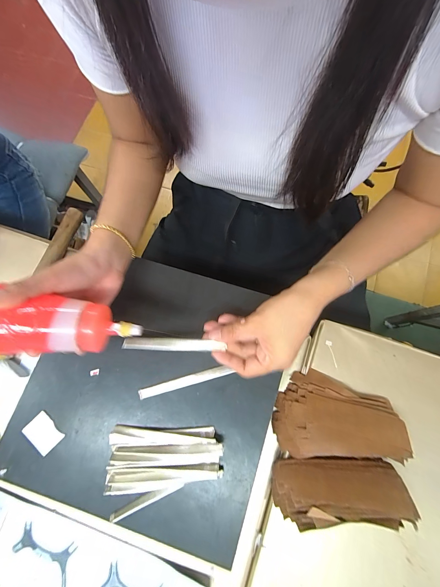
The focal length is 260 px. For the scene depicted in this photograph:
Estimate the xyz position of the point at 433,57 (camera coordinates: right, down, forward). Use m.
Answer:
(0.124, -0.138, 0.152)

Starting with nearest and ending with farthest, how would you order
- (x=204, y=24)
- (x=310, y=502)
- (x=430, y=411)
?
(x=204, y=24) < (x=310, y=502) < (x=430, y=411)

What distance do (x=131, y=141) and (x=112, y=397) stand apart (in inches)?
13.13

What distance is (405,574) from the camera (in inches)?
11.14

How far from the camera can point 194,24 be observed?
16.6 centimetres

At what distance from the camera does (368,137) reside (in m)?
0.197

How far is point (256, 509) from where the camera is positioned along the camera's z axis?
1.022 feet

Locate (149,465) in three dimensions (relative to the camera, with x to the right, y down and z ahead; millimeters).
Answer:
(-80, 194, 294)

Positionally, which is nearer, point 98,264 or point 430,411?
point 98,264

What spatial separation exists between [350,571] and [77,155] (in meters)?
0.952

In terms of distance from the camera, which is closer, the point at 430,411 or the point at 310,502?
the point at 310,502

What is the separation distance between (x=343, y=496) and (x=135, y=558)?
0.245 metres

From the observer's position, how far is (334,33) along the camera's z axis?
149mm

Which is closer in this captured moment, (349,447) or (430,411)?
(349,447)

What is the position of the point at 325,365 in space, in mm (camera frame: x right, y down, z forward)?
(138, 95, 340)

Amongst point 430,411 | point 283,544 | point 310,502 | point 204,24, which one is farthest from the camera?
point 430,411

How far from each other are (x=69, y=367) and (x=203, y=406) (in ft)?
0.581

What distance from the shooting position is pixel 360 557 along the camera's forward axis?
288 mm

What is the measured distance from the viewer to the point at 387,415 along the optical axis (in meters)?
0.302

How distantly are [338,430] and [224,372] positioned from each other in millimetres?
138

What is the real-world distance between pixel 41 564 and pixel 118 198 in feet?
1.437

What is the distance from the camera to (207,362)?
32.4 cm

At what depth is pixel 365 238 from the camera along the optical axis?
303 millimetres
